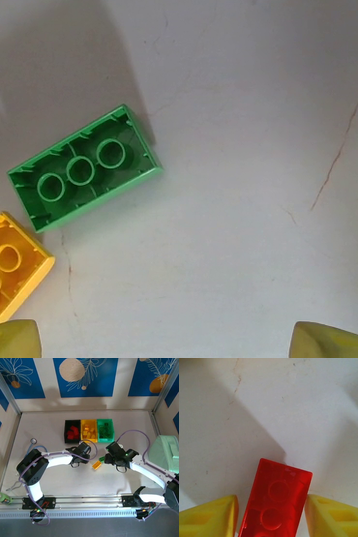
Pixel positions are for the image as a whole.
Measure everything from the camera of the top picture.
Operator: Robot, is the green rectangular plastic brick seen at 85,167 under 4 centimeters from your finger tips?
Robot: No.
